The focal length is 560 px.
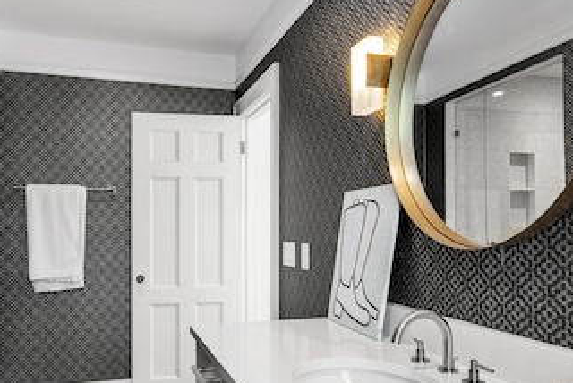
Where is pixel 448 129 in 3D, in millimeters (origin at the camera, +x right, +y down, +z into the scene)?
(431, -161, 1531)

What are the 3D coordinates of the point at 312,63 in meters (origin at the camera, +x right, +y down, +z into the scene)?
(0.11, -0.57, 2.59)

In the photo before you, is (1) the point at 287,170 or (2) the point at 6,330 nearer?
(1) the point at 287,170

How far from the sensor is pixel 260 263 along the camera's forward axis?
13.4 feet

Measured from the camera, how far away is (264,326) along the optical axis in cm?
197

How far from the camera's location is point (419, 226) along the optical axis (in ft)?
5.26

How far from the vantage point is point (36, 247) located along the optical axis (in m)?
3.54

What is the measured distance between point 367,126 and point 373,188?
233mm

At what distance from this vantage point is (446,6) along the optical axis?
5.10 ft

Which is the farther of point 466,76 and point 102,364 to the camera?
point 102,364

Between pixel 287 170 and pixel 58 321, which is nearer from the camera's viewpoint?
pixel 287 170

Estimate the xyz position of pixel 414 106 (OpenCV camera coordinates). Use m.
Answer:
(0.37, -0.24, 1.68)

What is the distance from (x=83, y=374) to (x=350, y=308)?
2.46m

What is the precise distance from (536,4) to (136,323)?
303cm

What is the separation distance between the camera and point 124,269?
378 cm

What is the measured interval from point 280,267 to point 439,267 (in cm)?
142

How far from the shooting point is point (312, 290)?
2449 millimetres

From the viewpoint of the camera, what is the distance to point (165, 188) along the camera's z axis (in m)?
3.73

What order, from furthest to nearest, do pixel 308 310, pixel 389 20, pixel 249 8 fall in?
pixel 249 8
pixel 308 310
pixel 389 20

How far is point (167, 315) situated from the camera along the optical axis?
12.0 ft

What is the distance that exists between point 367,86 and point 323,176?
2.20ft

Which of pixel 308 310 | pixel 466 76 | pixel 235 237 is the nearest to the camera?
pixel 466 76

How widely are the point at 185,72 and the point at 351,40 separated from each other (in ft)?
6.76
